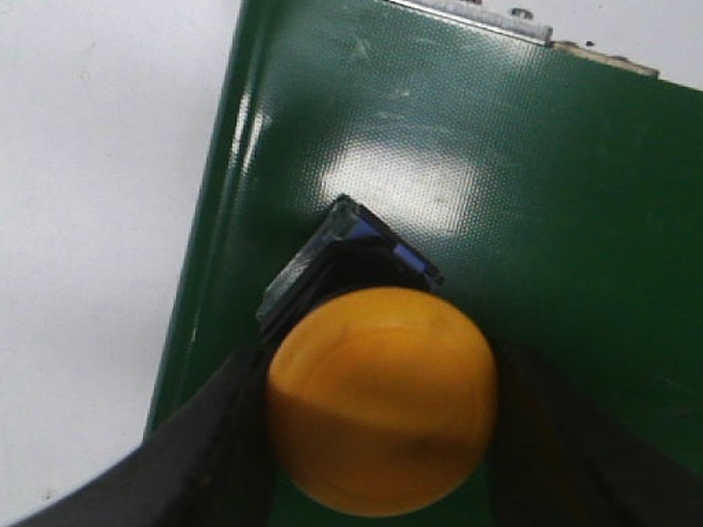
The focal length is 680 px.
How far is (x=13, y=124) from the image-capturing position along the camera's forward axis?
9.17 inches

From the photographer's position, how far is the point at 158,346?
24.9 cm

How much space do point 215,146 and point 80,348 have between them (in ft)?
0.36

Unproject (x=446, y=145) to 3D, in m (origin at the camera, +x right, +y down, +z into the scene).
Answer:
(0.025, -0.031, 0.177)

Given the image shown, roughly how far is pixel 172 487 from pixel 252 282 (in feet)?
0.35

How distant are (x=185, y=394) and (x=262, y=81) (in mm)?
83

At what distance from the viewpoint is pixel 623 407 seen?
0.632ft

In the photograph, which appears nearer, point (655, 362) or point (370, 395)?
point (370, 395)

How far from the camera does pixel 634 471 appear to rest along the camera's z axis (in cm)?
7.3

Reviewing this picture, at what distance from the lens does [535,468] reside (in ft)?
0.29

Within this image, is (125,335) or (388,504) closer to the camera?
(388,504)

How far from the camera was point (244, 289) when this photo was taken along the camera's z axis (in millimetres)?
178

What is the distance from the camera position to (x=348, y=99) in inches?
6.79

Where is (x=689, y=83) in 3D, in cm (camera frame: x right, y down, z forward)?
(12.8, -6.8, 25.1)

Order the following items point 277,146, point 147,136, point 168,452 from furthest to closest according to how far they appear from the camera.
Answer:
point 147,136, point 277,146, point 168,452

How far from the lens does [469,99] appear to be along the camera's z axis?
175 mm

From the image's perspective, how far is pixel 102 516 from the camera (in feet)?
0.22

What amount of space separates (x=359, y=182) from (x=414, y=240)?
21mm

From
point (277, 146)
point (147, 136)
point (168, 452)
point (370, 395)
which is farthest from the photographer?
point (147, 136)

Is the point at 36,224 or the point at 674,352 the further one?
the point at 36,224

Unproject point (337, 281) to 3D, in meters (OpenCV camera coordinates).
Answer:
(-0.003, 0.004, 0.140)

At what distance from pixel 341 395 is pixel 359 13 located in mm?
103

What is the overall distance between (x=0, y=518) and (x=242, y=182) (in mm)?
170
